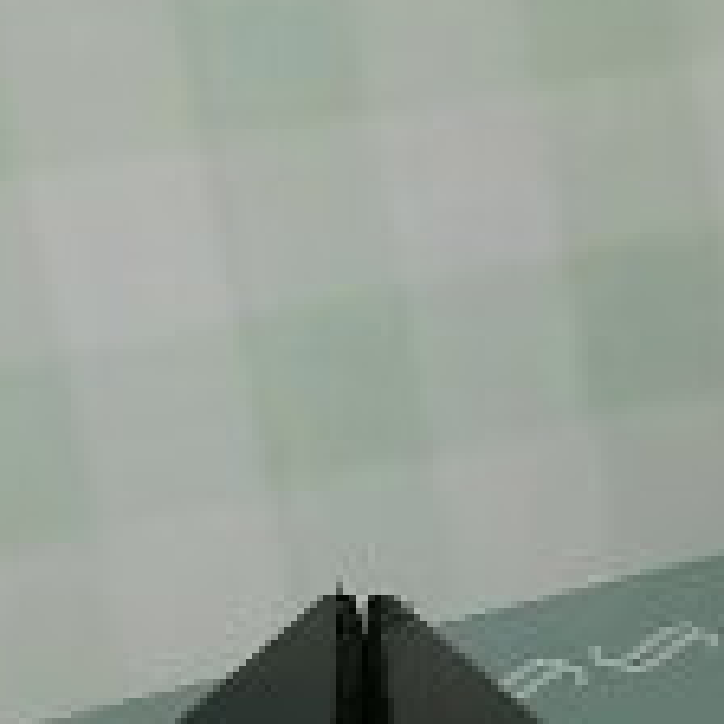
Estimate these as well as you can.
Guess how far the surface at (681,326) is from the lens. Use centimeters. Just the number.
37.1
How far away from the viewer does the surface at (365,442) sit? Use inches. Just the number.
14.0
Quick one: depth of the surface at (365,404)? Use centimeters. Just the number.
35.5
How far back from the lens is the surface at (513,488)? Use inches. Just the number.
14.3
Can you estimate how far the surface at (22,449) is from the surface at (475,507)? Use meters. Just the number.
0.104
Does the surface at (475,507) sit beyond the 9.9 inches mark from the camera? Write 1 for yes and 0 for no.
1
